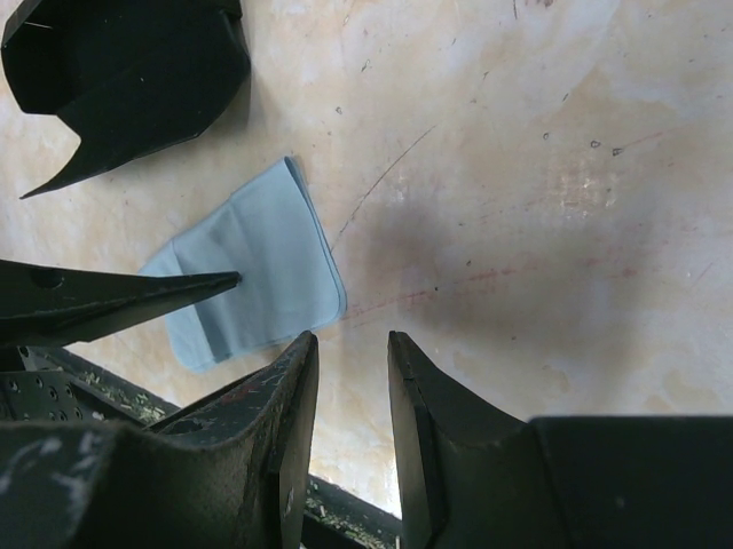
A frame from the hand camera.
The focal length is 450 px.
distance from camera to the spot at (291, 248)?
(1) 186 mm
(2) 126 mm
(1) 186 mm
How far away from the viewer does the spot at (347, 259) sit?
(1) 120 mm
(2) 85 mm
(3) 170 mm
(3) 170 mm
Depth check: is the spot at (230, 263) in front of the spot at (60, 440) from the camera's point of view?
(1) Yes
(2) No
(2) No
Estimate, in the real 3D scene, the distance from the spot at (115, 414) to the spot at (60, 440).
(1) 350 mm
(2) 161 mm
(1) 350 mm
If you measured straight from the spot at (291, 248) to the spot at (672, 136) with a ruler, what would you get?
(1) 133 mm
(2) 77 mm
(1) 133 mm
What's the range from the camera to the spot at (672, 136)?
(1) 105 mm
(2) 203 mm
(1) 105 mm
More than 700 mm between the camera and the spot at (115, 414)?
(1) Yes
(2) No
(2) No
